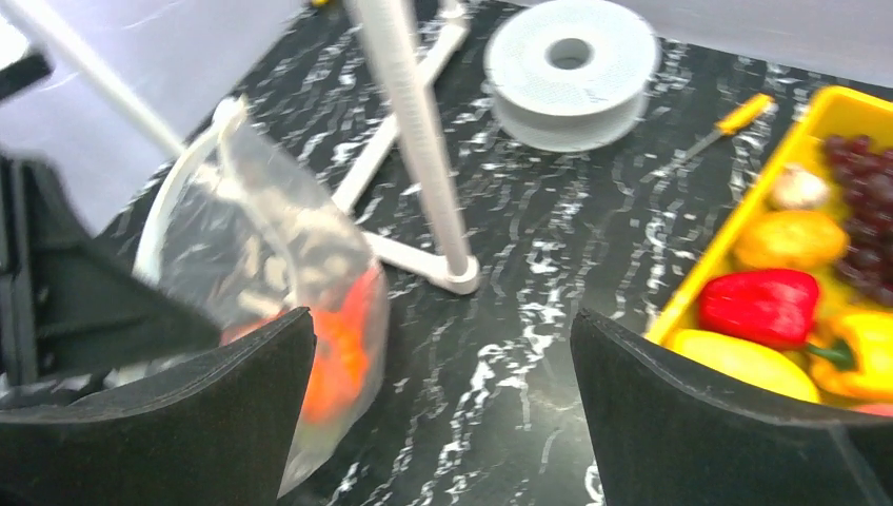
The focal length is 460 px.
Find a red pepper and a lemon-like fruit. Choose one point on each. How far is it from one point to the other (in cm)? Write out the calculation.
Red pepper: pixel (758, 306), depth ≈ 38.8 cm
Lemon-like fruit: pixel (741, 364), depth ≈ 37.7 cm
Gap across the image ≈ 5.2 cm
Depth gap = 38.8 - 37.7 = 1.1 cm
Total distance = sqrt(gap across the image^2 + depth gap^2) = sqrt(5.2^2 + 1.1^2) = 5.3 cm
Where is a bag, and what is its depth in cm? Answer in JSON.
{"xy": [263, 233], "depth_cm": 27.2}
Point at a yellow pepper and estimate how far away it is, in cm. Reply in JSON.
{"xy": [857, 353], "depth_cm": 35.8}
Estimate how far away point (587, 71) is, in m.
0.531
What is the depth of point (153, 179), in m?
0.673
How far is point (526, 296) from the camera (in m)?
0.493
